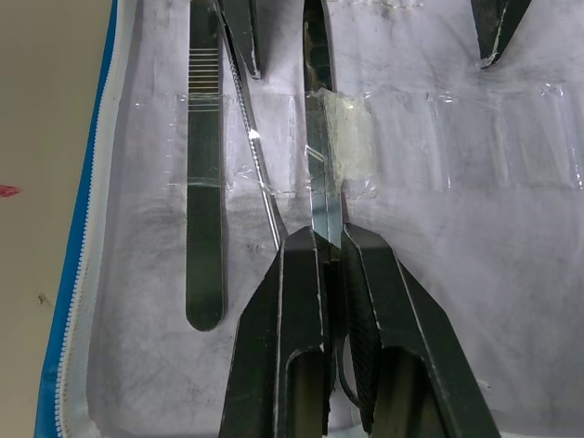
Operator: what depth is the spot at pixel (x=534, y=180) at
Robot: 0.101 metres
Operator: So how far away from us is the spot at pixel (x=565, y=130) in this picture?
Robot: 0.105 metres
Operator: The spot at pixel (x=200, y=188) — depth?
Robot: 0.100 metres
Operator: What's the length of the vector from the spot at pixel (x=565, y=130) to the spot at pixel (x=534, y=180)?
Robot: 0.019 metres
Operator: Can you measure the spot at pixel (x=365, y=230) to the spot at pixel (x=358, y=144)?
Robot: 0.025 metres
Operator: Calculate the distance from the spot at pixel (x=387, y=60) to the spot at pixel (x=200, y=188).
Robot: 0.068 metres
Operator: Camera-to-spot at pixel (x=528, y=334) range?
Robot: 0.091 metres
